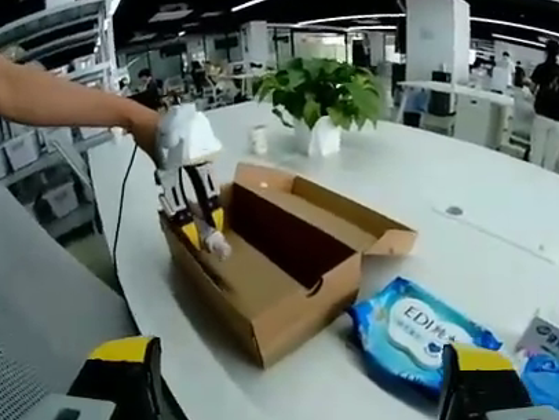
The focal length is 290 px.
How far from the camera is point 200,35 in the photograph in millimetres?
5552

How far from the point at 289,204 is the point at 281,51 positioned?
6.265 meters

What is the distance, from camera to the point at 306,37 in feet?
18.364

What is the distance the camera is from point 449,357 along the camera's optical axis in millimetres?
85

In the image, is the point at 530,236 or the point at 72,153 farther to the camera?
the point at 72,153

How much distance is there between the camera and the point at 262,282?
41.8cm

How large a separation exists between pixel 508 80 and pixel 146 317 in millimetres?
5881

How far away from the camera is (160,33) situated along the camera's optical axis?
5204mm

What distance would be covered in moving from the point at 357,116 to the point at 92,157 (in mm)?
1188

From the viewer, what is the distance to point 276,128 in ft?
3.977

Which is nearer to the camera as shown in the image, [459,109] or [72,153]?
[72,153]

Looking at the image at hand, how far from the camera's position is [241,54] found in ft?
19.348

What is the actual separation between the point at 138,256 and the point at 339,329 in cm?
38.0

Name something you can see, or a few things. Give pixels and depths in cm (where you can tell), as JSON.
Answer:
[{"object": "white table", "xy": [510, 226], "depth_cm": 46.5}, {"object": "small box", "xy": [555, 338]}, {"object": "blue wipes pack", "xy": [420, 333], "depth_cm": 27.2}, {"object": "potted plant", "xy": [324, 99], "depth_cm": 73.9}]

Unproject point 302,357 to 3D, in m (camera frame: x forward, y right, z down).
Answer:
(0.305, 0.024, 0.170)

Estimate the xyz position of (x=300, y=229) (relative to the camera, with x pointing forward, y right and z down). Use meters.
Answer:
(0.400, 0.029, 0.027)

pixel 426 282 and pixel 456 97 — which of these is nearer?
pixel 426 282

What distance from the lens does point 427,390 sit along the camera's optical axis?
21.8 cm
